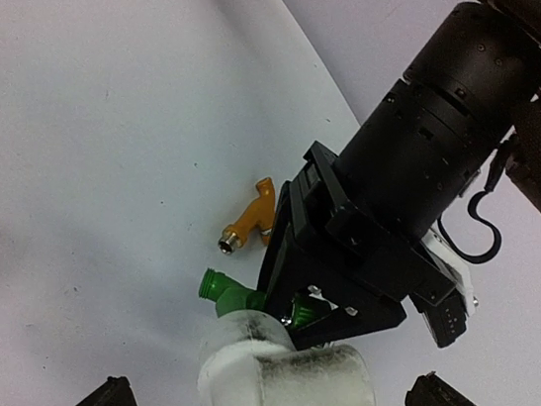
**Question:** If the two were slid sideways, each keeping its distance from the camera, until they overlapped in the picture, which of the white elbow fitting near column 249, row 372 or the orange-yellow faucet near column 257, row 216 would be partly hidden?
**Answer:** the orange-yellow faucet

**Question:** To get the white elbow fitting near column 249, row 372 sharp after focusing on the orange-yellow faucet near column 257, row 216, would the focus have to move farther out?
**Answer:** no

